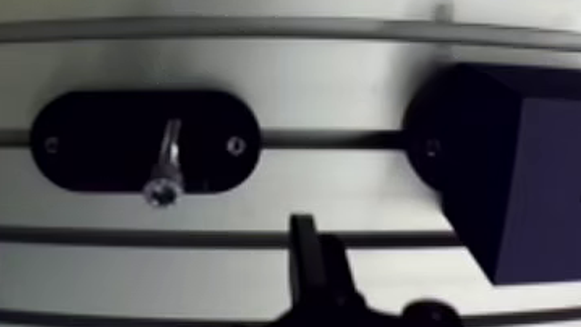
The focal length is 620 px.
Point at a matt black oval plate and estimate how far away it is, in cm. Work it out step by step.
Pixel: (97, 130)
Edge pixels: (31, 142), (261, 142)
Apparent span = 261 - 31 = 230 px
True span ≈ 10.3 cm
Distance from the camera = focal length × true span / apparent span = 620 × 10.3 / 230 = 27.8 cm
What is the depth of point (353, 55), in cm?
26.6
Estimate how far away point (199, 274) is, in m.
0.300
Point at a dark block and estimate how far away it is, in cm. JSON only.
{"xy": [539, 143], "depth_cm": 20.5}
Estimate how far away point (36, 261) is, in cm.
29.9
